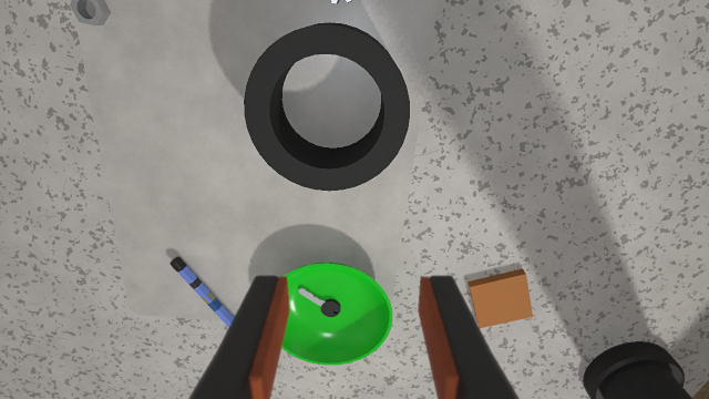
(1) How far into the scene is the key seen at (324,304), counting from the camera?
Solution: 38.5 centimetres
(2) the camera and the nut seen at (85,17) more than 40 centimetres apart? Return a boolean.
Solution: False
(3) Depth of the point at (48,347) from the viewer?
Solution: 42.5 centimetres
